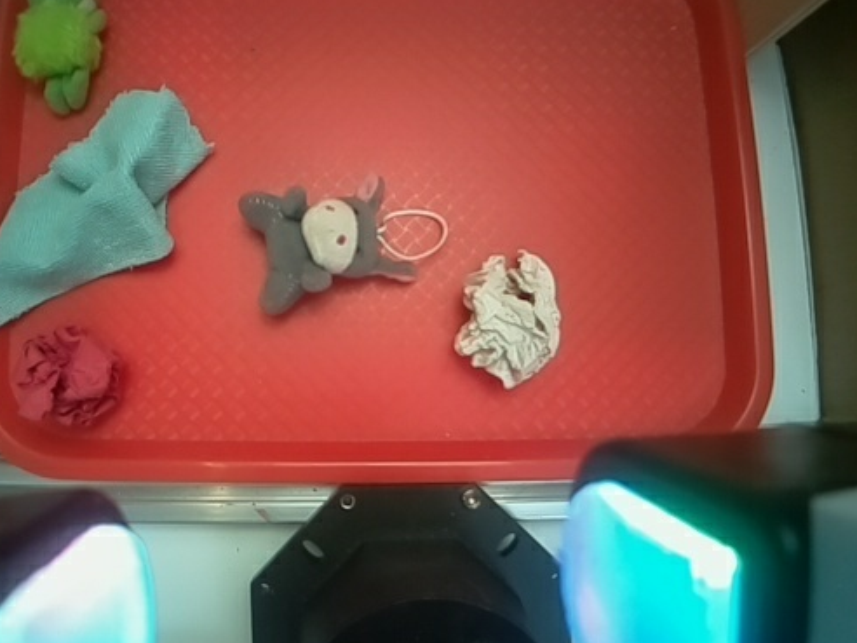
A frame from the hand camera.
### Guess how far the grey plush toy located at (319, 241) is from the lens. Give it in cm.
Looks like 25.5cm.

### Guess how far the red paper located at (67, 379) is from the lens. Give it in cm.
Looks like 25.8cm.

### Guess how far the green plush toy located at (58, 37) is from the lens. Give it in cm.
Looks like 28.2cm.

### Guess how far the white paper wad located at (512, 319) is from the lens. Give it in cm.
Looks like 27.6cm.

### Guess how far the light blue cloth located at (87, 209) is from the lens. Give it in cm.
Looks like 26.5cm.

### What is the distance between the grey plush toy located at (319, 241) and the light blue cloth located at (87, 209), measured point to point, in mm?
That's roughly 111mm.

